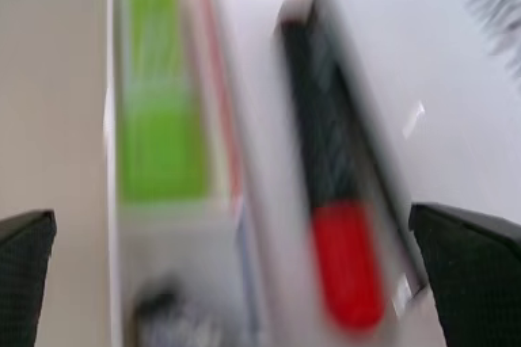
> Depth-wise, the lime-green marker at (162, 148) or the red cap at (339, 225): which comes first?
The red cap is closer.
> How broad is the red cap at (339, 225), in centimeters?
roughly 1.7cm
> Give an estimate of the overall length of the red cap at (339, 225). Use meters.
That's around 0.039m.
